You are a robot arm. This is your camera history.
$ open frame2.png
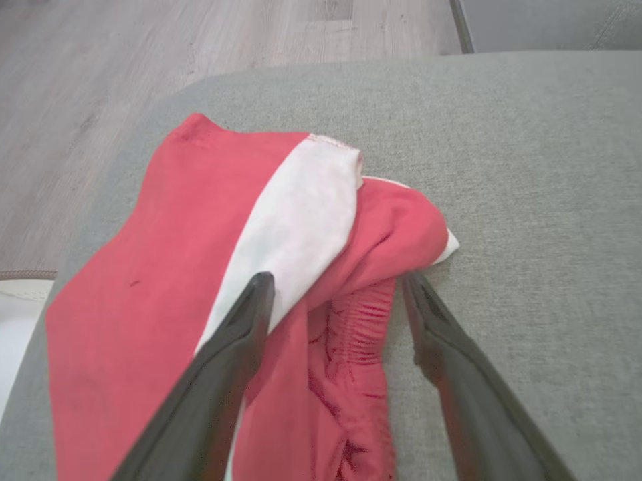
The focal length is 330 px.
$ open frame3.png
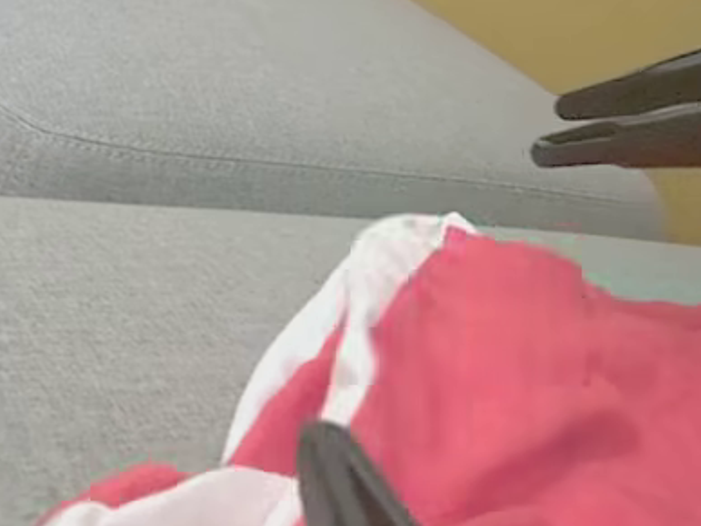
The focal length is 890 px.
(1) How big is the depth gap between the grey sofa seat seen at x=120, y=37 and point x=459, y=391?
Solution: I'd say 34 centimeters.
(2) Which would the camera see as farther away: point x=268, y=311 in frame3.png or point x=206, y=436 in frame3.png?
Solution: Looks like point x=268, y=311 in frame3.png.
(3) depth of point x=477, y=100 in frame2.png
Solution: Roughly 22 centimeters from the viewpoint.
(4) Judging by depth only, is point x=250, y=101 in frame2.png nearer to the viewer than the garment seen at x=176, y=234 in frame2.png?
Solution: nope
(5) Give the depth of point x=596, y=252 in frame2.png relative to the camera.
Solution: Close to 15 centimeters.
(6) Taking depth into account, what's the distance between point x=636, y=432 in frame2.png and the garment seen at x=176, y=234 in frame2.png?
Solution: Straight line: 21 centimeters.
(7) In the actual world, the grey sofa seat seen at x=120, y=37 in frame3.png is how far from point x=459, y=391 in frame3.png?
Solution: roughly 42 centimeters
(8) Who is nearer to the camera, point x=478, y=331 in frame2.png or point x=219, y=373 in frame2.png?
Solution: Pretty sure it's point x=219, y=373 in frame2.png.
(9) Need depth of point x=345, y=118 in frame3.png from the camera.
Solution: It's 60 centimeters away.
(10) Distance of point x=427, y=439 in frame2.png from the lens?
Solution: Around 12 centimeters.
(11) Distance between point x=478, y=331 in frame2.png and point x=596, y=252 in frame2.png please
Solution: Somewhere around 7 centimeters.
